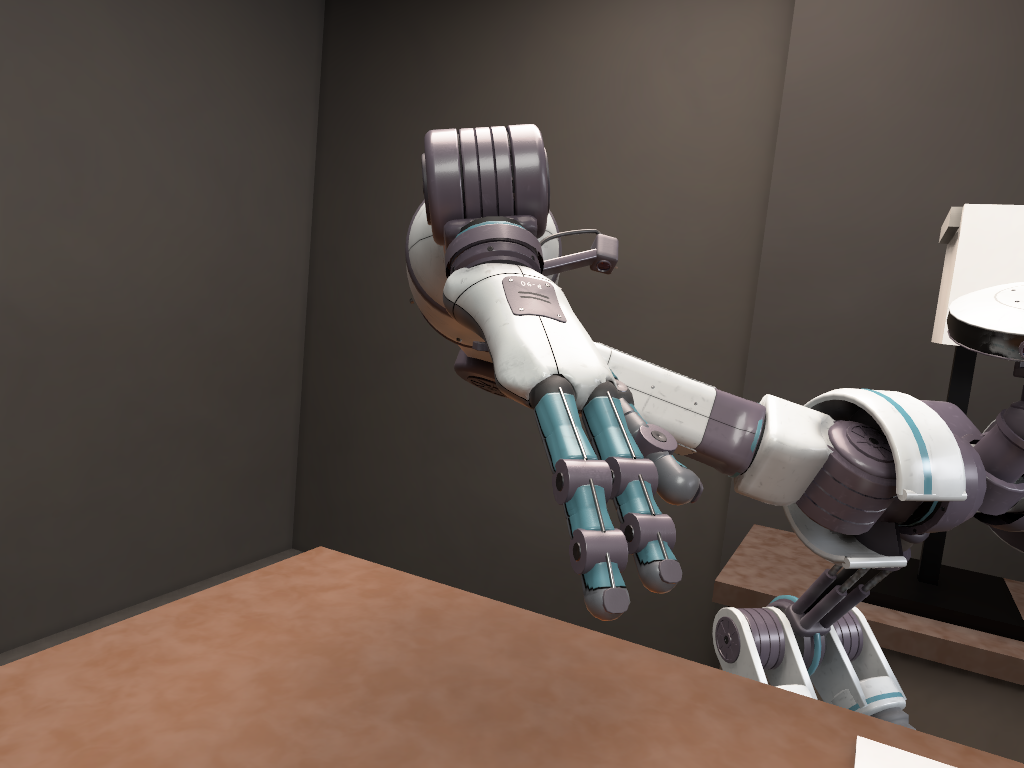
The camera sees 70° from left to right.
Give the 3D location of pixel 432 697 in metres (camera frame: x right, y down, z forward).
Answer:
(-0.087, 0.343, 0.796)

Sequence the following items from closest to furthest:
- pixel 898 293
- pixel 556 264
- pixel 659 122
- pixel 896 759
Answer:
pixel 556 264, pixel 896 759, pixel 898 293, pixel 659 122

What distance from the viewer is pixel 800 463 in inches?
35.64

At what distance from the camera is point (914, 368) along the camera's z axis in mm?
2141

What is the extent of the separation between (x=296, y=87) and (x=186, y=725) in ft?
9.725

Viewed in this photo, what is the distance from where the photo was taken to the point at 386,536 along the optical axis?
3227mm

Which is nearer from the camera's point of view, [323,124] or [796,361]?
[796,361]

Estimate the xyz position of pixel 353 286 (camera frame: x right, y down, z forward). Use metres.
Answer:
(-0.704, -0.433, 3.226)

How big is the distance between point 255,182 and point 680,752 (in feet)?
9.318

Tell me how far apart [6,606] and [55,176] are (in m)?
1.386

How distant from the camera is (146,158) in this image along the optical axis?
255.7 centimetres

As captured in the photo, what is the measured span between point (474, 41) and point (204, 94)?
1.051 metres

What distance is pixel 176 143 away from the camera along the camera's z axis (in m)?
2.653

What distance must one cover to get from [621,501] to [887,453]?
69.5 centimetres

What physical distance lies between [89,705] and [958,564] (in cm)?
222.8

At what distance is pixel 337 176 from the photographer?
3.228 m

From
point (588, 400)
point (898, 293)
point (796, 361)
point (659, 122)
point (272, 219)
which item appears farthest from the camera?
point (272, 219)

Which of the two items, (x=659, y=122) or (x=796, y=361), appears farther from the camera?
(x=659, y=122)

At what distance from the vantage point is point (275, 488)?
3341mm

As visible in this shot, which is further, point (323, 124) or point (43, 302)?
point (323, 124)

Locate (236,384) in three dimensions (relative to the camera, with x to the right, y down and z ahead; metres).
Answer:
(-1.158, 0.002, 3.055)

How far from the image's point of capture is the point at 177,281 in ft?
8.975

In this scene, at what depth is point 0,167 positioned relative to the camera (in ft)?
7.061
